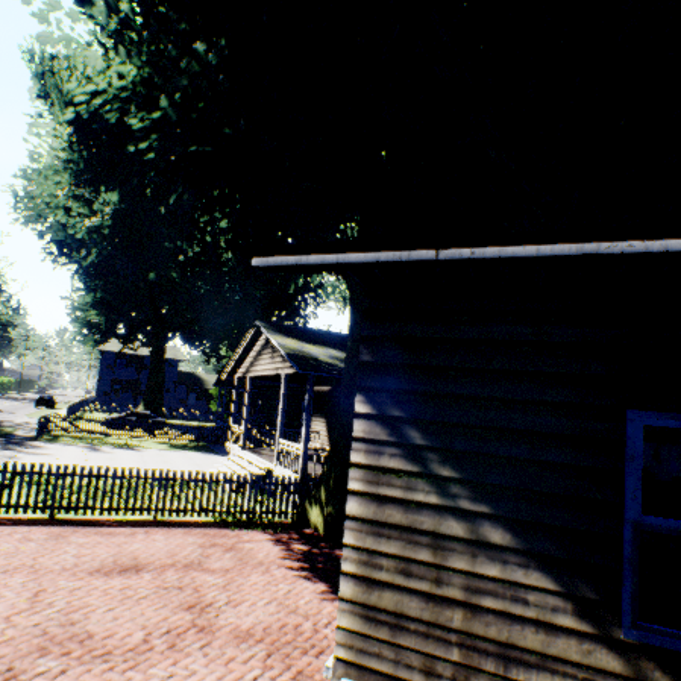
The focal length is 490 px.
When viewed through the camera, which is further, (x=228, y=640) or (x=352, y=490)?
(x=228, y=640)

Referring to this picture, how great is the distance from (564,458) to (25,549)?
9839 millimetres

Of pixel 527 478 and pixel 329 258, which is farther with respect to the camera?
pixel 527 478

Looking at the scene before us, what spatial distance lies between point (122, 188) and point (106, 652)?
12.0 metres

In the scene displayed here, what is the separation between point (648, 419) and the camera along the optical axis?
12.4 ft

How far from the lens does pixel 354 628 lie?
13.7 feet

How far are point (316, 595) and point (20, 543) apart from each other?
19.9 ft

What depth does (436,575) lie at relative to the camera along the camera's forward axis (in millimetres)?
4037

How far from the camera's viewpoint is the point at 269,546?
11.1 meters

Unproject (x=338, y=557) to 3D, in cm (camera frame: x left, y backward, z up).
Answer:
(8, -1105, -498)

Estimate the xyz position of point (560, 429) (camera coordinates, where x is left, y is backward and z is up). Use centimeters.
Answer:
(-168, -394, -70)

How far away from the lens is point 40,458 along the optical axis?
758 inches

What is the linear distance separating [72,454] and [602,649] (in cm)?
2327

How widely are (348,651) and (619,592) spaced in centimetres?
217

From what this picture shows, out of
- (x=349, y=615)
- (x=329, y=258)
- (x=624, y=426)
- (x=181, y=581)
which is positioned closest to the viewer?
(x=329, y=258)

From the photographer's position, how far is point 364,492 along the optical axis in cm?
433

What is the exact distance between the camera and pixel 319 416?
26.8 metres

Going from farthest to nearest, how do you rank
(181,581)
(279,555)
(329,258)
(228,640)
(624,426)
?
(279,555)
(181,581)
(228,640)
(624,426)
(329,258)

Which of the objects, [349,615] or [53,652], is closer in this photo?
[349,615]

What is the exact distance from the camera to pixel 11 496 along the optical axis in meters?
10.8

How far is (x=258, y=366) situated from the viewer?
21145 millimetres

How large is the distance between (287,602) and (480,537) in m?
5.43

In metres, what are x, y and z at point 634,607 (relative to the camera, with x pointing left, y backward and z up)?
(-2.06, -3.64, -1.90)
